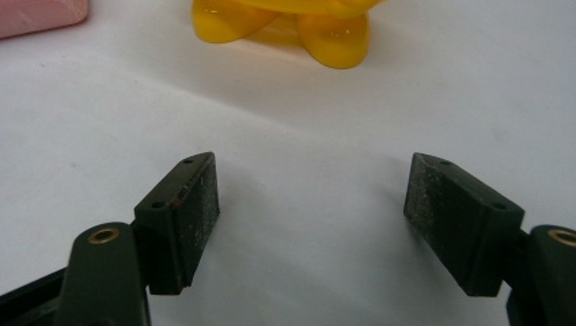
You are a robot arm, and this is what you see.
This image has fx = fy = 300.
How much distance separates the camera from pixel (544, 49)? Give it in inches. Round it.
6in

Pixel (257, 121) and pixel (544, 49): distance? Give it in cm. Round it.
15cm

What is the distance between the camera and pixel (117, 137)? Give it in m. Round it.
0.12m

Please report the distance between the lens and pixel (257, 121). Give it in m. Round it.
0.12m

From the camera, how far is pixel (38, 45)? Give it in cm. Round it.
15cm

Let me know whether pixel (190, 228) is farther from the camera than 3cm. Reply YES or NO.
YES

